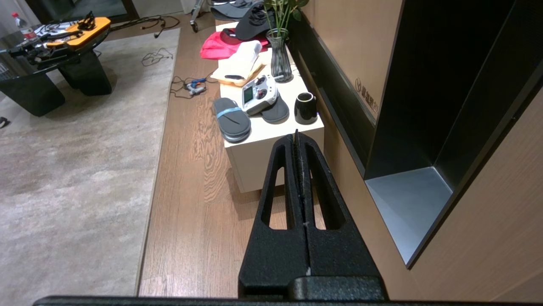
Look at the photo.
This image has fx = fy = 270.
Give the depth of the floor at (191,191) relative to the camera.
The floor at (191,191) sits about 139 centimeters away.
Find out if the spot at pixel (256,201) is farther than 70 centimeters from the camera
yes
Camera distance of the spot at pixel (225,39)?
Roughly 155 centimeters from the viewpoint.
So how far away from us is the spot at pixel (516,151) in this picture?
The depth is 35 centimeters.
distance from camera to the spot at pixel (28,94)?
Approximately 188 centimeters.
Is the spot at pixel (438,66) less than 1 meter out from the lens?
yes
